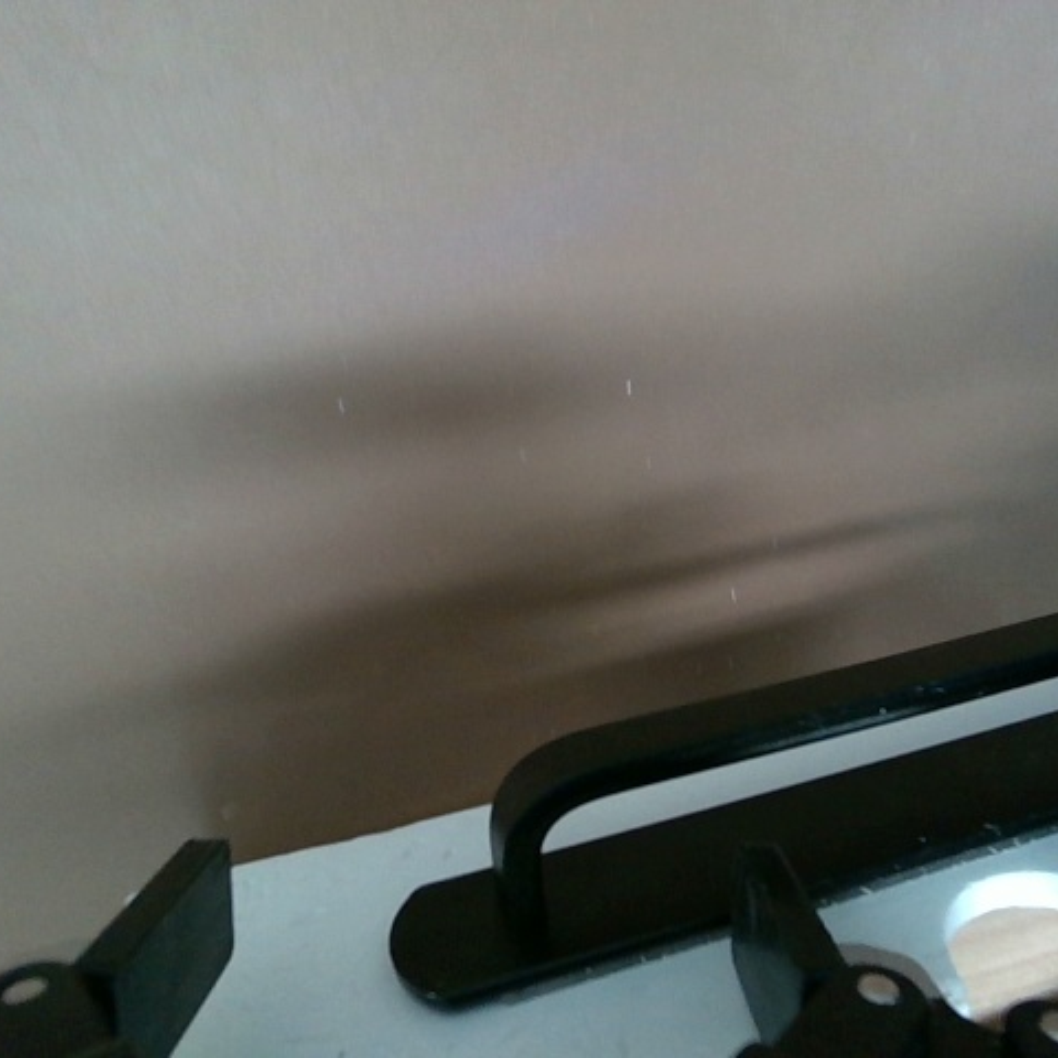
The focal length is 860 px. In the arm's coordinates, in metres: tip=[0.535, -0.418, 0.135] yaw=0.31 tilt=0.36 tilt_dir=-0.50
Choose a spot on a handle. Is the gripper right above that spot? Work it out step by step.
Handle: pixel (589, 765)
Going straight down, the gripper lands at: (406, 589)
Gap right in the picture ≈ 0.025 m
Gap up in the picture ≈ 0.007 m, after correcting for the viewing angle (in raw pixels, the point is below the landing spot)
Picture right, in the arm's axes = (cos(yaw), sin(yaw)) = (cos(0.31), sin(0.31)) = (0.952, 0.305)
Picture up, in the arm's axes = (-sin(yaw), cos(yaw)) = (-0.305, 0.952)
Move = gap right × picture right + gap up × picture up = 0.025 × (0.952, 0.305) + 0.007 × (-0.305, 0.952) = (0.022, 0.014) m
Target = tip + move = (0.535, -0.418) + (0.022, 0.014) = (0.557, -0.404) m
Distance to move = √(0.022² + 0.014²) = 0.026 m
Lined up (within 0.02 m)? 0.026 ≥ 0.02, so no
